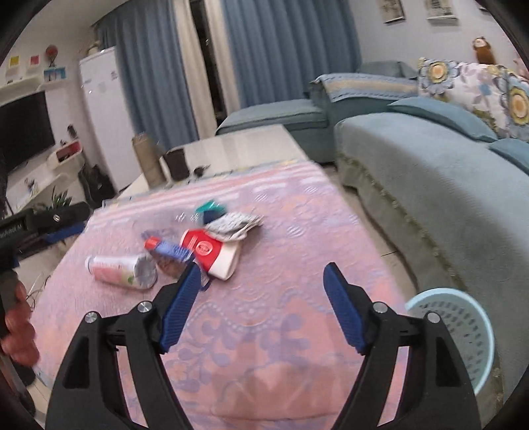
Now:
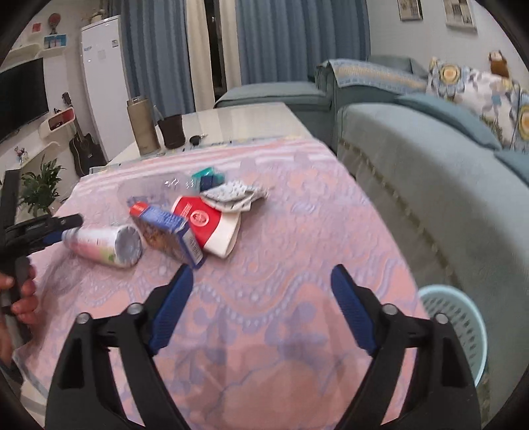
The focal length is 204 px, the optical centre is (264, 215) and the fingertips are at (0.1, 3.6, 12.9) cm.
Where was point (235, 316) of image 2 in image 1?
[236, 327]
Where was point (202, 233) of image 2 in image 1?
[206, 260]
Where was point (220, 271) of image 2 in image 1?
[222, 291]
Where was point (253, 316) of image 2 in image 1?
[250, 326]
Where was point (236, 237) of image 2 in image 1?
[236, 262]
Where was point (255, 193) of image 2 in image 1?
[249, 223]
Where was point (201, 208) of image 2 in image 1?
[205, 239]
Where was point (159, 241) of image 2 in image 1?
[172, 269]
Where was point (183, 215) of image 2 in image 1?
[189, 247]
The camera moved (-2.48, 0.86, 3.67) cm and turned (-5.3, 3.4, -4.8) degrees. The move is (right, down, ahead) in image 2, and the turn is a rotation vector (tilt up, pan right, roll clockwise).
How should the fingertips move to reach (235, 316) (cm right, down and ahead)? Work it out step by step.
In image 1: (236, 327)
Lens distortion: too large to triangulate
Estimated depth ~ 15.8 cm
Right of the camera ~ -2.4 cm
Down from the camera ~ 8.6 cm
Offset = (right, down, depth) - fingertips = (-2.4, 8.6, 15.8) - (0.1, 3.6, 12.9) = (-2.5, 5.0, 2.9) cm
Between the fingers? no
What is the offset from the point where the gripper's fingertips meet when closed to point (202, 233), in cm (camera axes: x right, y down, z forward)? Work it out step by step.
In image 1: (206, 260)
Lens distortion: too large to triangulate
Estimated depth ~ 19.9 cm
Right of the camera ~ -6.2 cm
Down from the camera ~ 1.7 cm
Offset = (right, down, depth) - fingertips = (-6.2, 1.7, 19.9) - (0.1, 3.6, 12.9) = (-6.3, -1.9, 7.0) cm
Between the fingers? no
